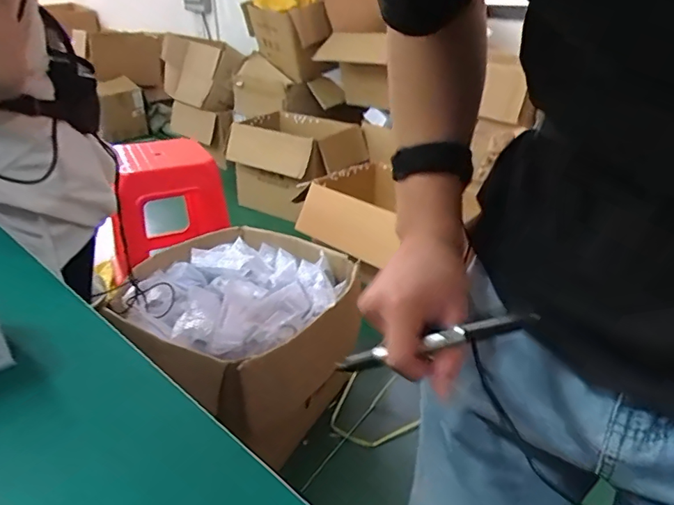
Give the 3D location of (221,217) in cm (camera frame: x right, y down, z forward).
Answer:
(-38.3, -11.7, 167.2)

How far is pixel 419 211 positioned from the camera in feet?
1.368

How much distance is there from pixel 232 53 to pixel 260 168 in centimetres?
80.6

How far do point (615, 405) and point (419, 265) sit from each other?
0.168 m

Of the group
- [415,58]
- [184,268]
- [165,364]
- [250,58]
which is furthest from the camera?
[250,58]

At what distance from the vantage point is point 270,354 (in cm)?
92.8

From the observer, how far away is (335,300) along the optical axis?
1.072m

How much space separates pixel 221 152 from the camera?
2533 millimetres

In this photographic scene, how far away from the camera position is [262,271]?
123.4cm

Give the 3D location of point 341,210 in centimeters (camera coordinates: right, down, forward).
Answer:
(1.8, -16.4, 195.4)

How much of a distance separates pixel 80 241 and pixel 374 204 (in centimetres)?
132.9

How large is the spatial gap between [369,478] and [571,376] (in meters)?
0.927

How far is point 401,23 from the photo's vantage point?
352mm

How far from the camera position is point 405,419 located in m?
1.293

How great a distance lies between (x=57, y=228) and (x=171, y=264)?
1.482ft

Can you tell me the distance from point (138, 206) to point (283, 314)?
0.680 metres

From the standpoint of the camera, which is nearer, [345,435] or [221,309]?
[221,309]

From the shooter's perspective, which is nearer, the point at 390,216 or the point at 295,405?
the point at 295,405

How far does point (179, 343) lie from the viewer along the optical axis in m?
0.970

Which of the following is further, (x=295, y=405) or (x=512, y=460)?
(x=295, y=405)

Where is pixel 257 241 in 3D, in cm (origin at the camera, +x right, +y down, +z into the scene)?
(-21.1, -2.9, 134.4)

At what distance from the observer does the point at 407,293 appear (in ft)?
1.235

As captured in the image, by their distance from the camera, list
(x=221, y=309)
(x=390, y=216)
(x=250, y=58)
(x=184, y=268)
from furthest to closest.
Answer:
(x=250, y=58) → (x=390, y=216) → (x=184, y=268) → (x=221, y=309)
